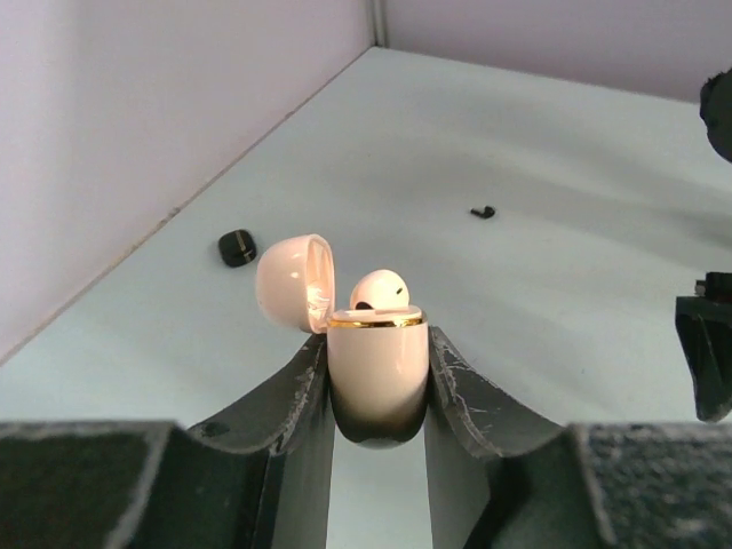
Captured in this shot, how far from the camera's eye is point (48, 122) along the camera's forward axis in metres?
0.540

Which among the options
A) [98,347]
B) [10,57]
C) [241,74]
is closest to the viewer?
[10,57]

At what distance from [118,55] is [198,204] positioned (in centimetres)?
20.7

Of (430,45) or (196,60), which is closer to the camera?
(196,60)

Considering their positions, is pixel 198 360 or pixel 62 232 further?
pixel 62 232

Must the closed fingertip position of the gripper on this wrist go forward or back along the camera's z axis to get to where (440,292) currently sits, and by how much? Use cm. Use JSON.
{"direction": "forward", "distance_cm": 39.9}

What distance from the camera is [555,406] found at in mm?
444

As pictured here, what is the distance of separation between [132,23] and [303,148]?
273 mm

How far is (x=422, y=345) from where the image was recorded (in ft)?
0.350

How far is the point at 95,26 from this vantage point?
548 millimetres

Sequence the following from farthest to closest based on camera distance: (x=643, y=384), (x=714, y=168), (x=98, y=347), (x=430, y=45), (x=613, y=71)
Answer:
(x=430, y=45) → (x=613, y=71) → (x=714, y=168) → (x=98, y=347) → (x=643, y=384)

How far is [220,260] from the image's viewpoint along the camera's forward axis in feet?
2.058

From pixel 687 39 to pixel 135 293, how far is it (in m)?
0.852

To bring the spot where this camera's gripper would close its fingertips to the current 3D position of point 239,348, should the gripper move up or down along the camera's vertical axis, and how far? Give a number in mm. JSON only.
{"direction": "down", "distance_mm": 60}

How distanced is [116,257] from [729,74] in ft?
2.169

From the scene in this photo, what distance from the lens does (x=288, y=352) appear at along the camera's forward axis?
1.711 ft

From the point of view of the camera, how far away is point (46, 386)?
537mm

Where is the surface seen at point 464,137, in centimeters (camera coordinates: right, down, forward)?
(14.8, -20.4, 73.0)

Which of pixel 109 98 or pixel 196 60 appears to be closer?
pixel 109 98

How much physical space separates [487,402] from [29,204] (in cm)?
61.2

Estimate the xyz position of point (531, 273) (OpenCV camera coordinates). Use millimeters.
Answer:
(187, -1, 547)

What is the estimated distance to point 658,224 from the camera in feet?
1.868

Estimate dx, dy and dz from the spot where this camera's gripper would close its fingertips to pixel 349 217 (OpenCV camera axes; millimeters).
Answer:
(-26, -93, 498)

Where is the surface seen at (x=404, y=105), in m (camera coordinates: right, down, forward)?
(0.064, -0.278, 0.808)

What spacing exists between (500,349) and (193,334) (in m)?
0.333

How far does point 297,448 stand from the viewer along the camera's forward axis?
0.242 feet

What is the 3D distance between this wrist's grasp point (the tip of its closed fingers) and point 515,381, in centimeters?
35.6
